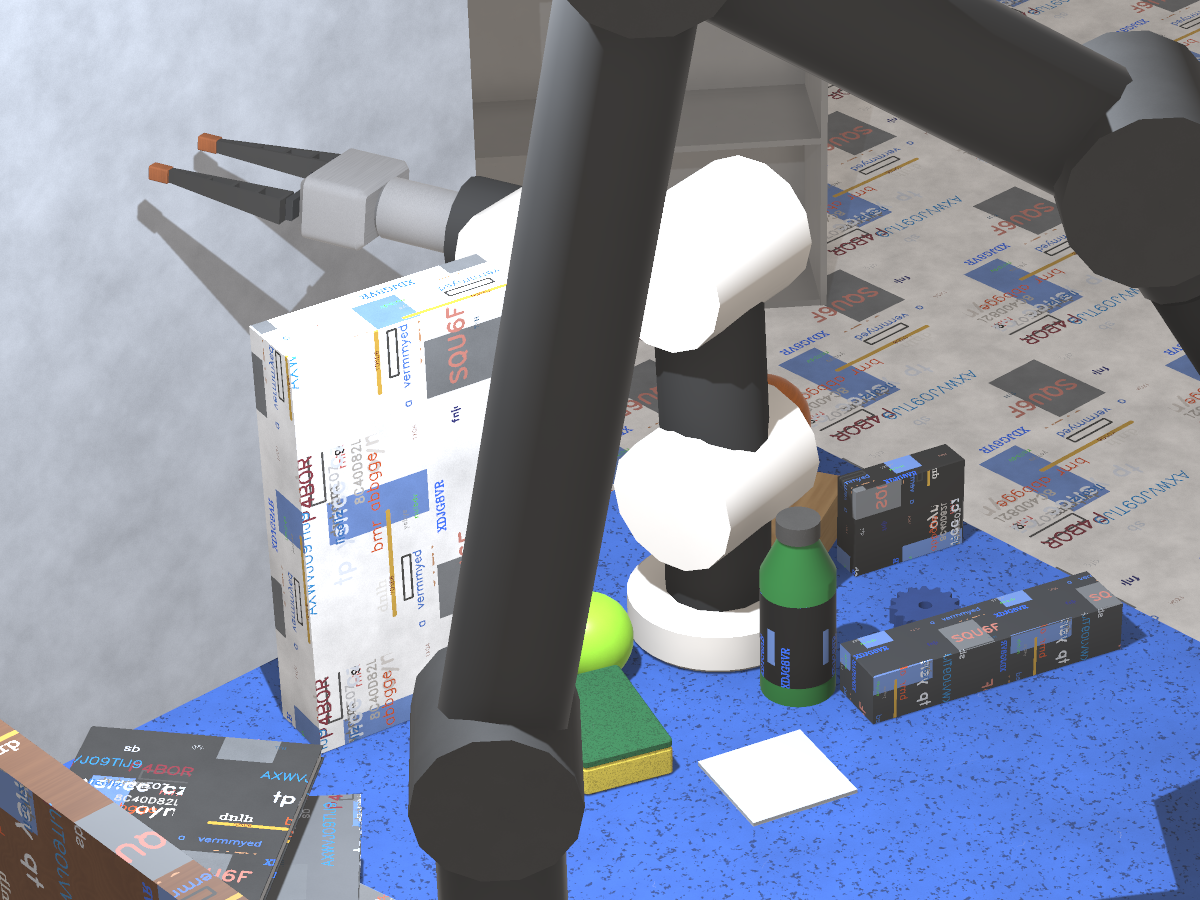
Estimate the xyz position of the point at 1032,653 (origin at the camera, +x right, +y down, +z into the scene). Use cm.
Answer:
(29.5, 13.9, 248.1)

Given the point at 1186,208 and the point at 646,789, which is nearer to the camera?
the point at 1186,208

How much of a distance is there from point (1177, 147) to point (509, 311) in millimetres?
361

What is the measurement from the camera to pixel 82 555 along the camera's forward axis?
2.849 m

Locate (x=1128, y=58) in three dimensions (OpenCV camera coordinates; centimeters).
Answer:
(27.9, -20.7, 191.6)

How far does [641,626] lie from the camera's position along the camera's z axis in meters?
2.518

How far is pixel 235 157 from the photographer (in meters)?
2.718

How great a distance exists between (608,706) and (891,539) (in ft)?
0.957

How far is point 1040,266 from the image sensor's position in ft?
15.005

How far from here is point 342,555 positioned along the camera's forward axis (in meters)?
2.371

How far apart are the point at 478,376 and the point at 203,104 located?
50.0 cm

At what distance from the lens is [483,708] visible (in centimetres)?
204.0

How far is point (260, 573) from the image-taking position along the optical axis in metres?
2.992

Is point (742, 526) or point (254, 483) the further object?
point (254, 483)

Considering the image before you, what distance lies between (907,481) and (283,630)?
470 mm

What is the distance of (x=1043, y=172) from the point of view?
1890 mm

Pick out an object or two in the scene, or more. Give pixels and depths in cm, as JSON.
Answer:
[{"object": "sponge", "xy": [619, 732], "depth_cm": 239.9}]

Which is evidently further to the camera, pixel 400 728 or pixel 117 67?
pixel 117 67
